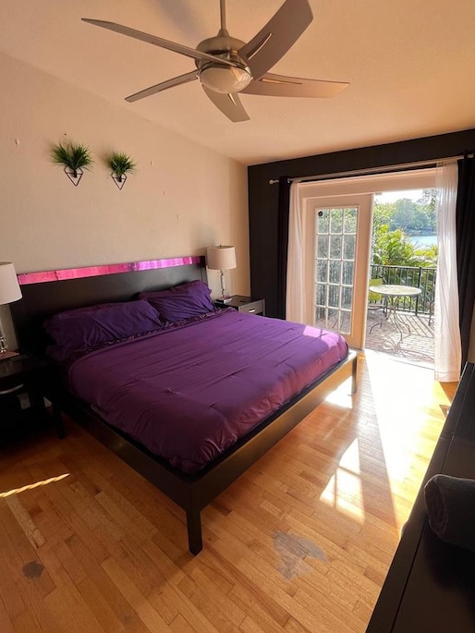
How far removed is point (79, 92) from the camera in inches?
106

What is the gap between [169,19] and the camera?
1.74 meters

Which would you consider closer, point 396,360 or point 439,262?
point 439,262

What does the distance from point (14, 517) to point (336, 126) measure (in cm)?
361

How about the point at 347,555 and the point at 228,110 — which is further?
the point at 228,110

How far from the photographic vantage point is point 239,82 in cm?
137

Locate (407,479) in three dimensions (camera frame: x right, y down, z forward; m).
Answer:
(1.02, 0.97, 1.88)

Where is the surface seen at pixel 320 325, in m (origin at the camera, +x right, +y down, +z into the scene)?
(1.12, 0.12, 4.19)

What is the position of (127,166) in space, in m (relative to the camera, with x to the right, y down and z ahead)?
(-1.01, -1.40, 3.00)

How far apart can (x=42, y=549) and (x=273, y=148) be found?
149 inches

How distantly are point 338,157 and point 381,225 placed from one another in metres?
2.59

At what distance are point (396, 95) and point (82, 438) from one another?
341 cm

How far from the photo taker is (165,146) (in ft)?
10.9

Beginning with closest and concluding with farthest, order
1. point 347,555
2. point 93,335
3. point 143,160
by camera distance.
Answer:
point 347,555 → point 93,335 → point 143,160

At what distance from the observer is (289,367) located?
207cm

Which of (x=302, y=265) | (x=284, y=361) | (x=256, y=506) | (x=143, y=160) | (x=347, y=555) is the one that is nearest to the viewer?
(x=347, y=555)

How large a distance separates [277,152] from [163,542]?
12.2 ft

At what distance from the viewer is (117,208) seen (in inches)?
121

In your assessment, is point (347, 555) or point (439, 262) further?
point (439, 262)

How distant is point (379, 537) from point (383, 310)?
14.1 feet

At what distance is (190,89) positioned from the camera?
2.44 m

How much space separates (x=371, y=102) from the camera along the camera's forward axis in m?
2.31

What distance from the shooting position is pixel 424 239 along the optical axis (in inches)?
205
